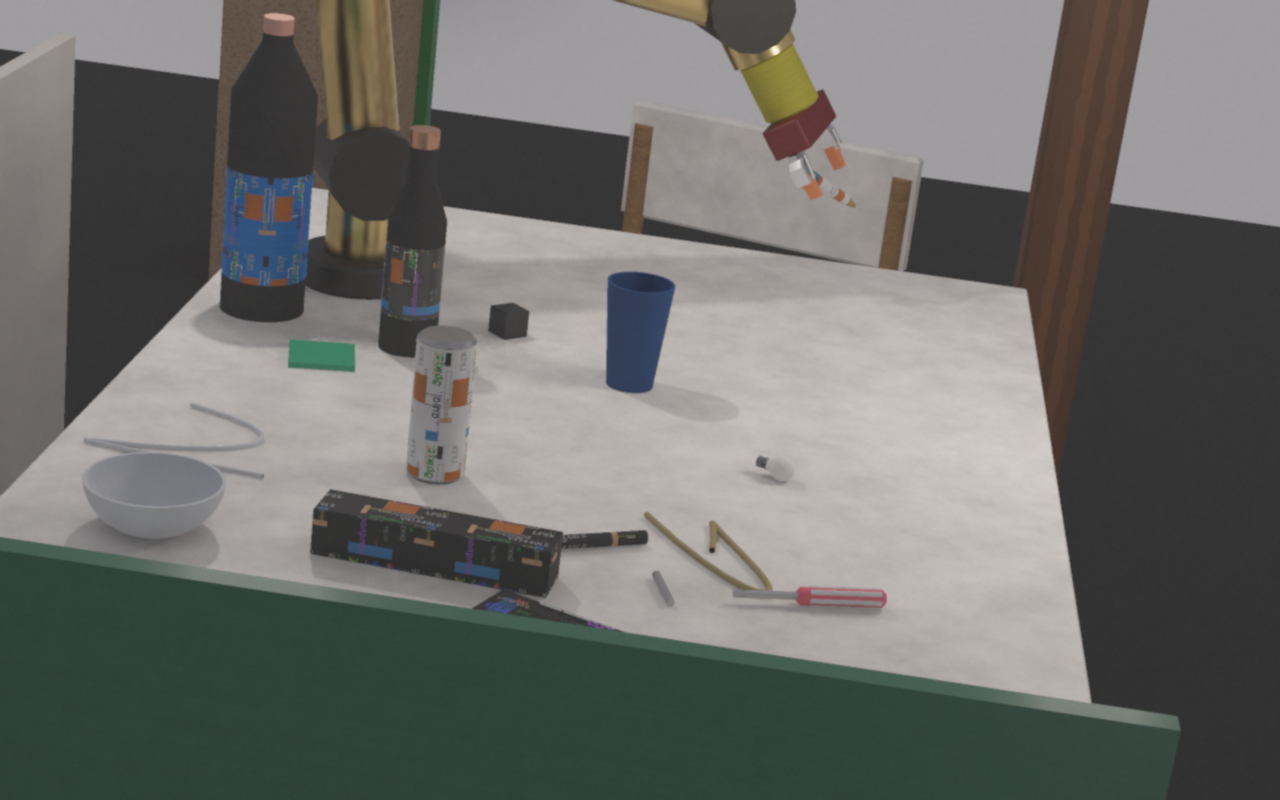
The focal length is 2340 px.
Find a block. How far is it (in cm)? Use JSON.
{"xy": [508, 321], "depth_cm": 244.8}
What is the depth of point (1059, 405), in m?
3.372
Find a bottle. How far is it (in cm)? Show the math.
Location: (414, 250)
Edges: (405, 356), (425, 126)
Size in the image = √((425 − 405)² + (356 − 126)²) = 231 px
Real size ≈ 23.6 cm
Distance from the camera = focal length × real size / size in the image = 2340 × 23.6 / 231 = 239.1 cm
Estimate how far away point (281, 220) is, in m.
2.386
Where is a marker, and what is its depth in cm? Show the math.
Location: (605, 539)
Edges: (562, 542), (648, 536)
Size in the image = √((648 − 562)² + (542 − 536)²) = 86 px
Real size ≈ 7.7 cm
Distance from the camera = focal length × real size / size in the image = 2340 × 7.7 / 86 = 209.5 cm
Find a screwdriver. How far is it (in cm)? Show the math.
Location: (824, 596)
Edges: (732, 593), (886, 599)
Size in the image = √((886 − 732)² + (599 − 593)²) = 154 px
Real size ≈ 12.9 cm
Distance from the camera = focal length × real size / size in the image = 2340 × 12.9 / 154 = 196.0 cm
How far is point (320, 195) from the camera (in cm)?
287.6
